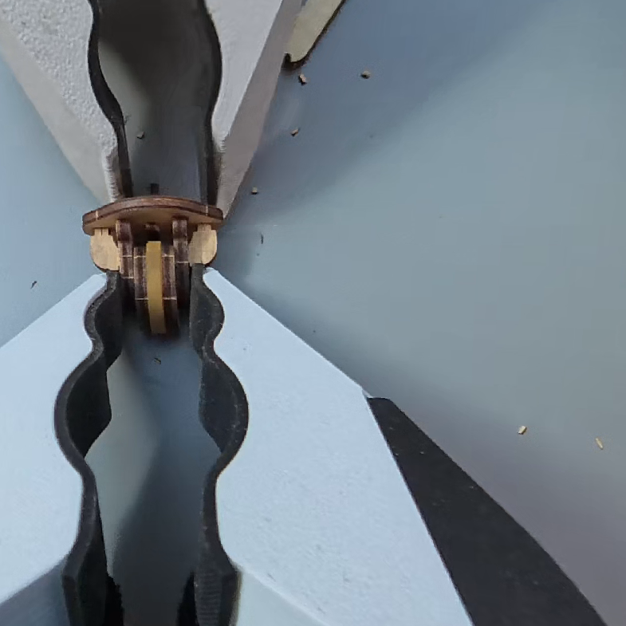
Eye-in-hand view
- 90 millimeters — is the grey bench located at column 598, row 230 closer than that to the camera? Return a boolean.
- False
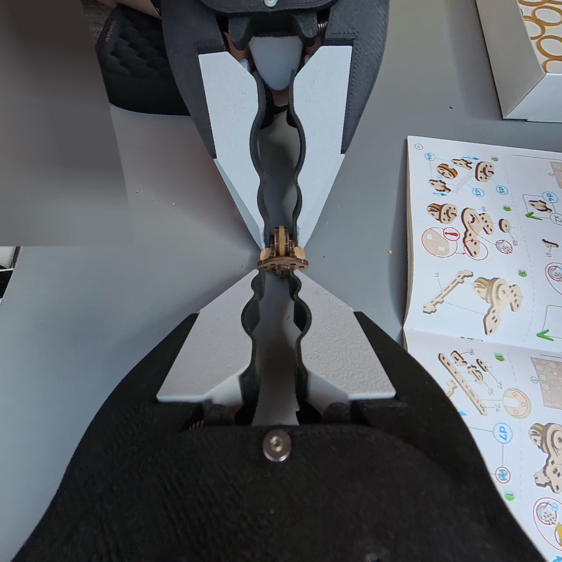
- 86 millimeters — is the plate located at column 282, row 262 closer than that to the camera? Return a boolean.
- False
